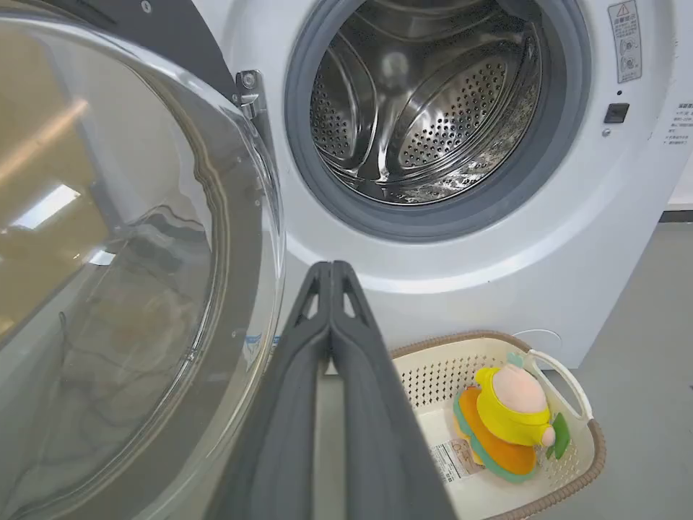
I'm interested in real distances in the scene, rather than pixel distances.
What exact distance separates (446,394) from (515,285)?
23.2 cm

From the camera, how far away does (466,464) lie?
55.3 cm

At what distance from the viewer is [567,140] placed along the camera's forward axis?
0.42 m

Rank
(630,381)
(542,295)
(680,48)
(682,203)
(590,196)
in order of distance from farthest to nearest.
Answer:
(682,203) > (630,381) > (542,295) > (590,196) > (680,48)

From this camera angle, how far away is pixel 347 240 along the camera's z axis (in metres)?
0.51

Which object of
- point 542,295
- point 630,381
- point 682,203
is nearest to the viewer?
point 542,295

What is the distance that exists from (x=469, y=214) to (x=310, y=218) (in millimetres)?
218

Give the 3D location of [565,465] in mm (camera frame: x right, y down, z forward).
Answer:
(279, 263, 452)

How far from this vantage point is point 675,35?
12.99 inches

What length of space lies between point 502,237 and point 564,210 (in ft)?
0.28

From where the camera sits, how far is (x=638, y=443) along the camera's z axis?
570 millimetres

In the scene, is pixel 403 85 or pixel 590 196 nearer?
pixel 590 196

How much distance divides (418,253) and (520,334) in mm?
238

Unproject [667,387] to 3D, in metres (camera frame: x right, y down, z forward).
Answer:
(0.592, 0.236, 0.645)

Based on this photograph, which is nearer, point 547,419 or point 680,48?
point 680,48

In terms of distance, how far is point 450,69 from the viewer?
70.6cm

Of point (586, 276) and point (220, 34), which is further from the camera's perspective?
point (586, 276)

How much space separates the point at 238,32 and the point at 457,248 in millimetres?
384

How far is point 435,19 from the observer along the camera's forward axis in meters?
0.65

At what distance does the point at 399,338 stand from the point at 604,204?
0.35m

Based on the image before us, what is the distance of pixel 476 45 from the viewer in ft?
2.20

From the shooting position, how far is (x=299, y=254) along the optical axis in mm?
509

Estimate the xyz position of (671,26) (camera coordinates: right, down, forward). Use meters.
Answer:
(0.321, -0.230, 0.328)
